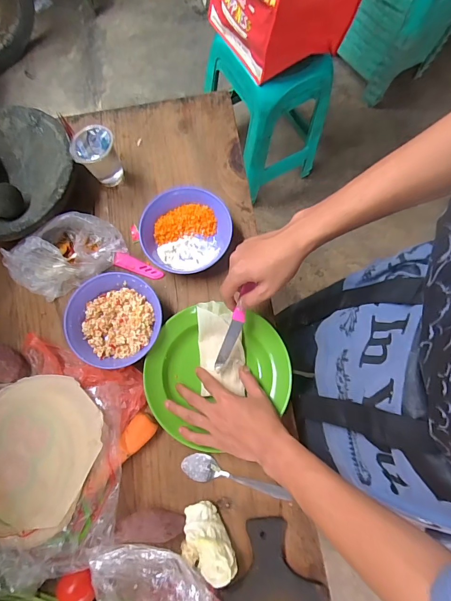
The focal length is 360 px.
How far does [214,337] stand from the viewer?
569mm

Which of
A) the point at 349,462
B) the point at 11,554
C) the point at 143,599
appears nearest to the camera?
the point at 143,599

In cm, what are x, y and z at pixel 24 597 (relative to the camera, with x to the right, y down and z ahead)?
(-28.0, 41.4, 47.2)

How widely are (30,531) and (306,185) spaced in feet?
5.504

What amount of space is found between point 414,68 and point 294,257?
1.932 m

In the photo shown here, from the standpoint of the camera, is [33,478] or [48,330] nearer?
[33,478]

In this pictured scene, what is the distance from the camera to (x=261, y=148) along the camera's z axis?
1.327 metres

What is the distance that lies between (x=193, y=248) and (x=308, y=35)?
84.4 cm

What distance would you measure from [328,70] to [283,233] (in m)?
1.019

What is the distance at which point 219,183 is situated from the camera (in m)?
0.665

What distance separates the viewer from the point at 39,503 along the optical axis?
0.515 metres

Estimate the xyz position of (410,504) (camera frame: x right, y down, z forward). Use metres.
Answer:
(0.177, 0.197, 0.360)

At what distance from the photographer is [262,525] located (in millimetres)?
504

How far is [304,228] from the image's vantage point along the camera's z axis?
1.413 feet

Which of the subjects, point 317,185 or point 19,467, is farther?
point 317,185

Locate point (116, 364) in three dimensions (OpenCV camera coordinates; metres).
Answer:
(-0.167, 0.097, 0.526)

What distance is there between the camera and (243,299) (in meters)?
0.485

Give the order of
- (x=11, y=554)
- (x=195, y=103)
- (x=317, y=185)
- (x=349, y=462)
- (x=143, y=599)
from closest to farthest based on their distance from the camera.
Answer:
(x=143, y=599) → (x=349, y=462) → (x=11, y=554) → (x=195, y=103) → (x=317, y=185)

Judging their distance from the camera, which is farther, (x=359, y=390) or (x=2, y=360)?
(x=2, y=360)

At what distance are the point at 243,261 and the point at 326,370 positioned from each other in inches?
6.73

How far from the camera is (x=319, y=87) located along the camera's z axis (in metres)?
1.175

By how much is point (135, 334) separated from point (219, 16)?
1125 millimetres

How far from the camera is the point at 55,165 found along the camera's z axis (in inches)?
23.94
